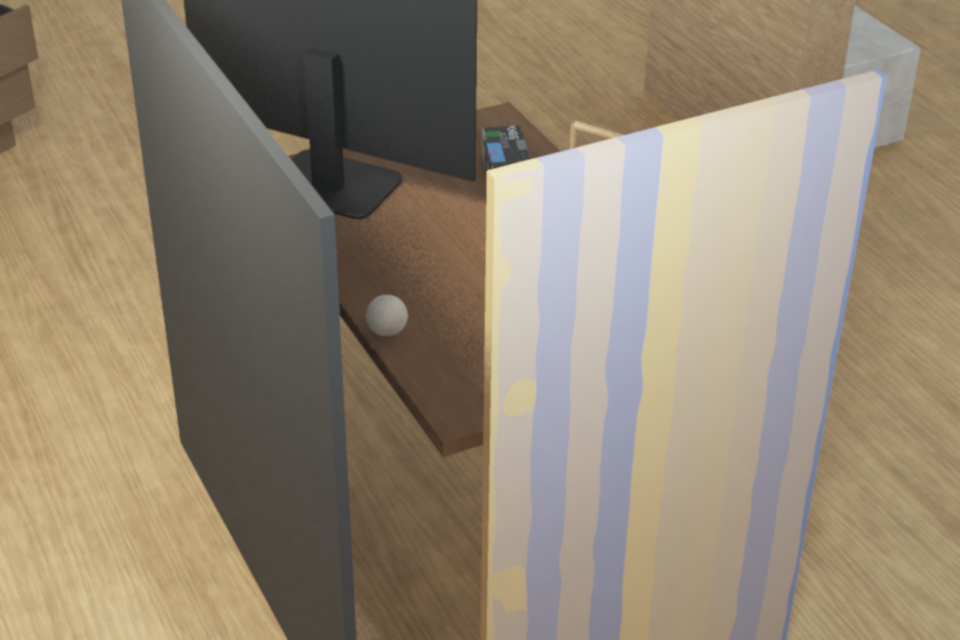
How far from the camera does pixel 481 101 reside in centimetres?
453.8

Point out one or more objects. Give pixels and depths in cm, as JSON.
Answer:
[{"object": "ball", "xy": [386, 315], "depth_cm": 260.2}]

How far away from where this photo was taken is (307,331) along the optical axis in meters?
2.283

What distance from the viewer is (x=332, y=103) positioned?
286.5cm

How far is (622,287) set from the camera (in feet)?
7.157

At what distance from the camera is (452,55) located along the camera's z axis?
2.730 metres

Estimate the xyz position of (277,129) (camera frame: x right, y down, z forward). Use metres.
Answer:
(-0.371, -0.349, 2.989)

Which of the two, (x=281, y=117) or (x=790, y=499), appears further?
(x=281, y=117)

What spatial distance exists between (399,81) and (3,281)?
1451mm

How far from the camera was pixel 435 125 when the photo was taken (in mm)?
2827

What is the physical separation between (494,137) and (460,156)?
209 mm

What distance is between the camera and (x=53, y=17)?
492.5 cm

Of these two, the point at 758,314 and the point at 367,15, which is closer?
the point at 758,314

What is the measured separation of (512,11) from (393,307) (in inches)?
100.91

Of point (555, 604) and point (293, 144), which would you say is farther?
point (293, 144)

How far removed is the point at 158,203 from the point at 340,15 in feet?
1.602

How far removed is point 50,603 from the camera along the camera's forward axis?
301.4 centimetres

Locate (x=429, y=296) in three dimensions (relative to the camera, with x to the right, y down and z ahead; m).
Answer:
(-0.085, -0.039, 2.736)
